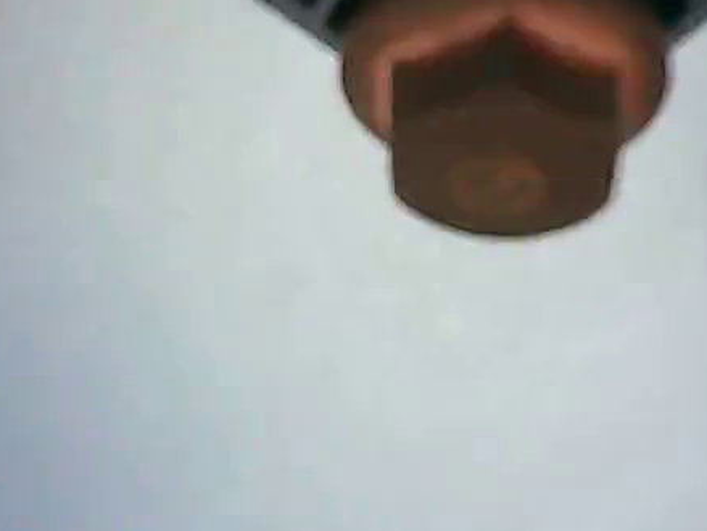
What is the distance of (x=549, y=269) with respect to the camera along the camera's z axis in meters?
0.23

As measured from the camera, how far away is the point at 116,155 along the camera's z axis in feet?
0.69

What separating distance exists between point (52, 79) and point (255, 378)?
0.11 metres

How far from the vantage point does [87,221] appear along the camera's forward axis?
0.715 feet

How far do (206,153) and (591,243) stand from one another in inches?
4.64

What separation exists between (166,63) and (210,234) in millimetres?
52

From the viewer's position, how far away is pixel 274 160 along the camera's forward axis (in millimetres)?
212

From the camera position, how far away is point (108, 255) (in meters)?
0.22

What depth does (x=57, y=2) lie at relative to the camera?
19.0cm

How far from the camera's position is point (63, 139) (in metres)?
0.21

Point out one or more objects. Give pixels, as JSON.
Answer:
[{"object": "copper bolt", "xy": [501, 119]}]

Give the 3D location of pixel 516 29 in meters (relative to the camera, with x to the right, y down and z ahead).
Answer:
(0.014, -0.020, 0.063)

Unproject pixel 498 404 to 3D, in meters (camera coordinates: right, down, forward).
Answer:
(0.047, 0.045, 0.248)

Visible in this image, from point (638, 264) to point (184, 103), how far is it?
0.14 m

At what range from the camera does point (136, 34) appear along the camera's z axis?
7.69 inches
